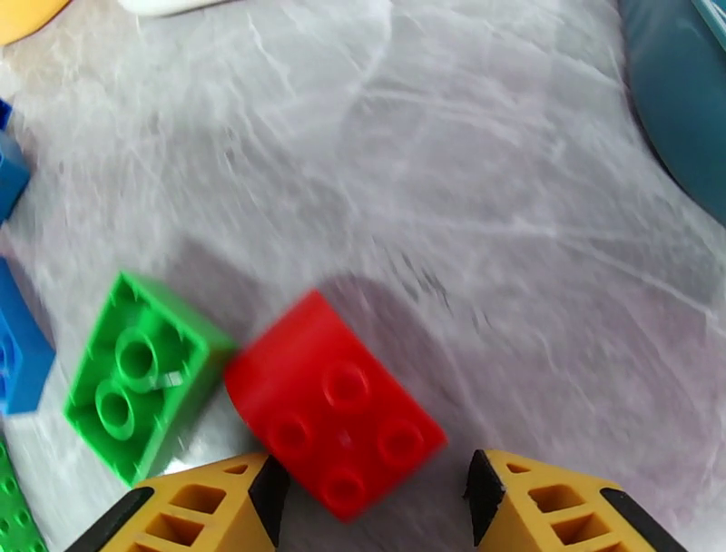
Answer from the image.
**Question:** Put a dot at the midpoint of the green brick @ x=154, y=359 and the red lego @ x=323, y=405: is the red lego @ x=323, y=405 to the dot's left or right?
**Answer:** Right.

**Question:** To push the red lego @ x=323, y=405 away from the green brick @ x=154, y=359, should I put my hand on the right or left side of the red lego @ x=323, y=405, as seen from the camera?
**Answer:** Left.

